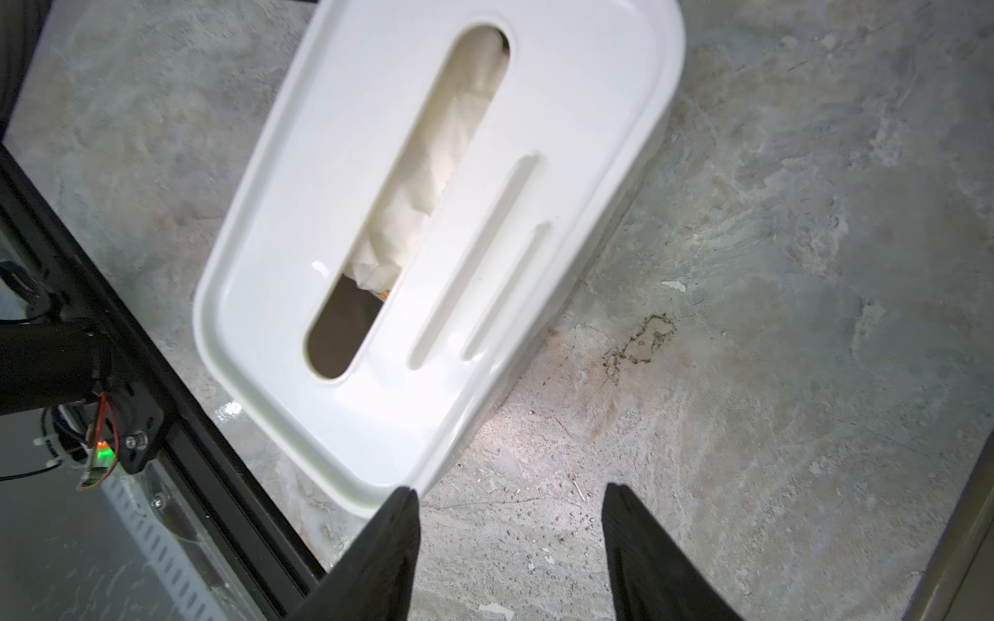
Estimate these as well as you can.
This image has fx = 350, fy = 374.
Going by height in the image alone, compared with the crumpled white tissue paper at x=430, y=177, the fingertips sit lower.
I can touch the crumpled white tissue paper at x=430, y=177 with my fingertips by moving 2.7cm to the left, 7.1cm up and 6.6cm forward.
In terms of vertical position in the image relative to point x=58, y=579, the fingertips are further up.
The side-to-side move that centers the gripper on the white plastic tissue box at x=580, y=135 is 2.1cm to the right.
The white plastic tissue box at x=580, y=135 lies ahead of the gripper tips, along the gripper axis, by 4.9cm.
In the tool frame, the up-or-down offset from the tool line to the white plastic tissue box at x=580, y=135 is 8.4cm up.
